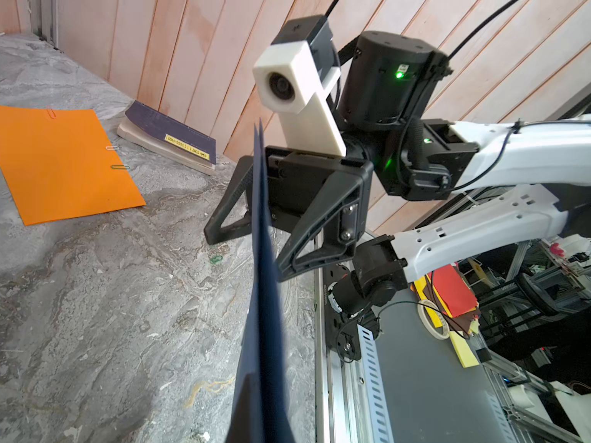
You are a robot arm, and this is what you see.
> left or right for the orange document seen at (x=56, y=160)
Left
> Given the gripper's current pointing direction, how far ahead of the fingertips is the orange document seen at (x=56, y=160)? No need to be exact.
32 centimeters
